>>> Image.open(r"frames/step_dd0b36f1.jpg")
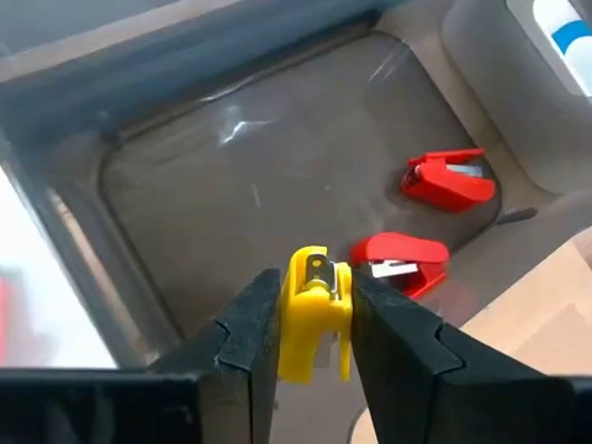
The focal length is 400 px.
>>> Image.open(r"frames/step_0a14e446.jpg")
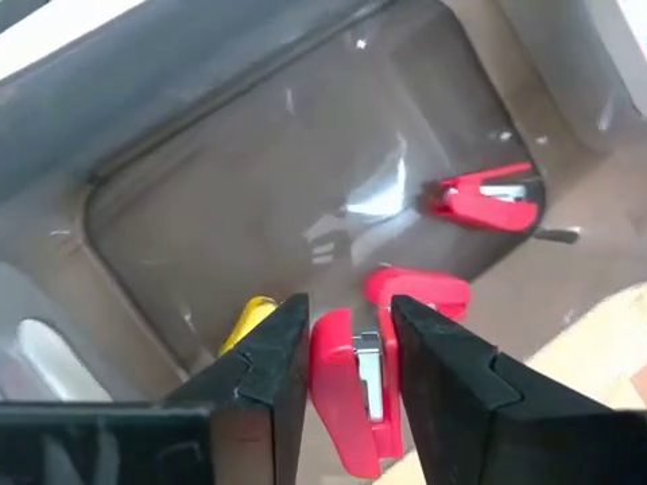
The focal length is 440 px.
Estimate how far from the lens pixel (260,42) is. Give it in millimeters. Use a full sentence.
By my estimate, pixel (260,42) is 166 millimetres from the camera.
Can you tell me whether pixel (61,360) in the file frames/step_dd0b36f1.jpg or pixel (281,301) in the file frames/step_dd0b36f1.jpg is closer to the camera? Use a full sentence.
Pixel (61,360) in the file frames/step_dd0b36f1.jpg and pixel (281,301) in the file frames/step_dd0b36f1.jpg differ in depth, and the closer of them is pixel (281,301) in the file frames/step_dd0b36f1.jpg.
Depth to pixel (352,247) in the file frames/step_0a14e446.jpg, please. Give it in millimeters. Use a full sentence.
The distance between the camera and pixel (352,247) in the file frames/step_0a14e446.jpg comes out to 184 millimetres.
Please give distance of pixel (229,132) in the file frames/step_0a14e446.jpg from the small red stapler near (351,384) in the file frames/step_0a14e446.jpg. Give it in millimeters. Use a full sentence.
The distance separating pixel (229,132) in the file frames/step_0a14e446.jpg and the small red stapler near (351,384) in the file frames/step_0a14e446.jpg is roughly 113 millimetres.
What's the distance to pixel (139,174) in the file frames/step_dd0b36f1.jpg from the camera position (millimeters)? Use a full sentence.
Measured from the camera, pixel (139,174) in the file frames/step_dd0b36f1.jpg is 167 millimetres away.
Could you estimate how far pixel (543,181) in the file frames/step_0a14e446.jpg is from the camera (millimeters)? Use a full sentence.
From the lens, pixel (543,181) in the file frames/step_0a14e446.jpg is about 203 millimetres away.
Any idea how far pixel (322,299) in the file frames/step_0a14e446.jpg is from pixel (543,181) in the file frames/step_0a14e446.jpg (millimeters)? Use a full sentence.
The 3D distance between pixel (322,299) in the file frames/step_0a14e446.jpg and pixel (543,181) in the file frames/step_0a14e446.jpg comes to 116 millimetres.
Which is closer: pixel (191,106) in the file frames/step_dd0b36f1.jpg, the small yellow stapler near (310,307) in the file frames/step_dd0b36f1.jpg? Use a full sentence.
Checking pixel (191,106) in the file frames/step_dd0b36f1.jpg against the small yellow stapler near (310,307) in the file frames/step_dd0b36f1.jpg, the one with less depth is the small yellow stapler near (310,307) in the file frames/step_dd0b36f1.jpg.
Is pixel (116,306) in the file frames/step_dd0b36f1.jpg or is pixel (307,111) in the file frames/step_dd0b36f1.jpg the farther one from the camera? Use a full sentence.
When pixel (116,306) in the file frames/step_dd0b36f1.jpg and pixel (307,111) in the file frames/step_dd0b36f1.jpg are compared by camera distance, the farther is pixel (307,111) in the file frames/step_dd0b36f1.jpg.
